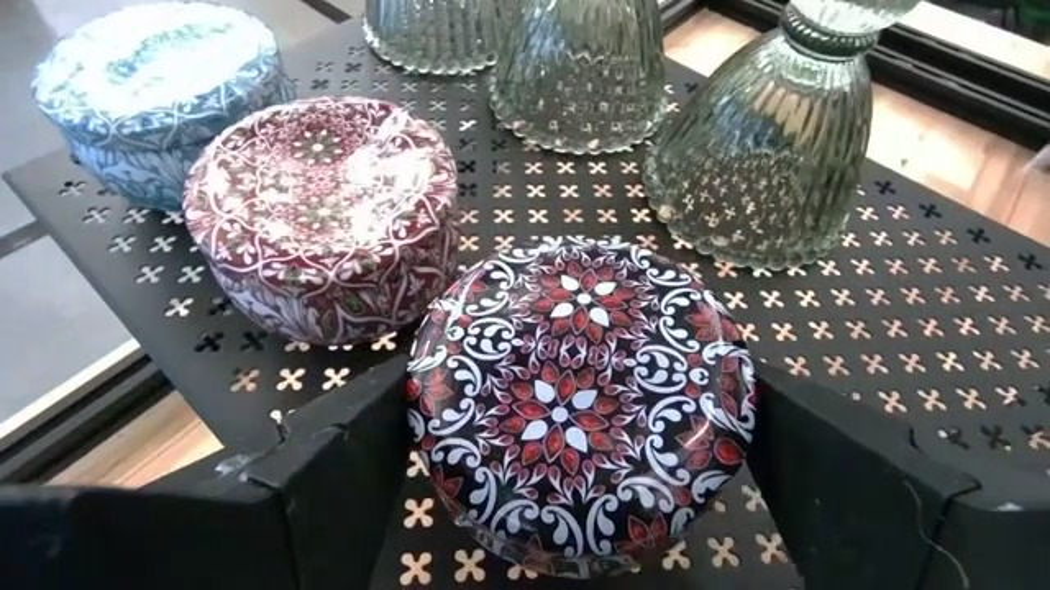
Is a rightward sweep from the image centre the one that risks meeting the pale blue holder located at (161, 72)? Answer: No
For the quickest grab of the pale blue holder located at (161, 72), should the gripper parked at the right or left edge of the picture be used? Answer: Left
